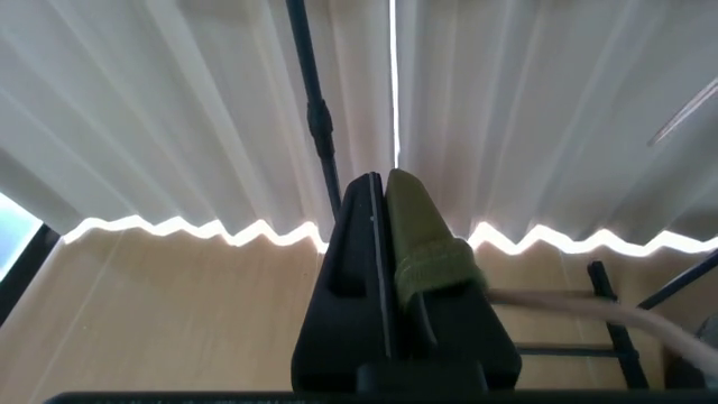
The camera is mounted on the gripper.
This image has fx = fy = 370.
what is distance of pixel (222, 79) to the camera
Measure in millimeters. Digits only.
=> 812
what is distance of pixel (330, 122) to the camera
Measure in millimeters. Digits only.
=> 497
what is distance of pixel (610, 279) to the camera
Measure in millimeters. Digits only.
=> 1090
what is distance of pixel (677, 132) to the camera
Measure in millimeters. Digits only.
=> 798
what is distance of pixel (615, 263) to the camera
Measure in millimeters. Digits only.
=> 1117
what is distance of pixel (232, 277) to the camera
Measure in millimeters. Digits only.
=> 1247
